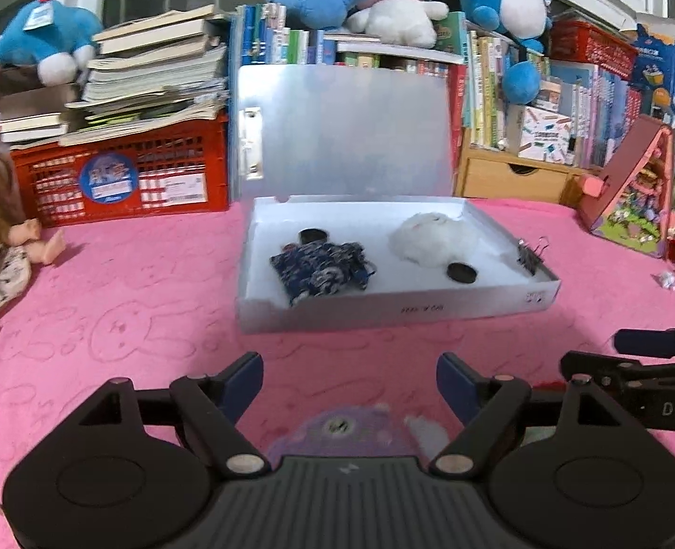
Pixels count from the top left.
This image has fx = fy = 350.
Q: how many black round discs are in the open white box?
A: Two.
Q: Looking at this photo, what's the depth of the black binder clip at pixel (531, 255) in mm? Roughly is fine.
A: 335 millimeters.
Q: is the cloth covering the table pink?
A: Yes, it's pink.
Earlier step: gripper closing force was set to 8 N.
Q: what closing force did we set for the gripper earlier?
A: 8 N
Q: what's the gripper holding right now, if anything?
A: The jaws look open and aren't holding anything.
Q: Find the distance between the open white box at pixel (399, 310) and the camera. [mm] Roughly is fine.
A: 275 millimeters.
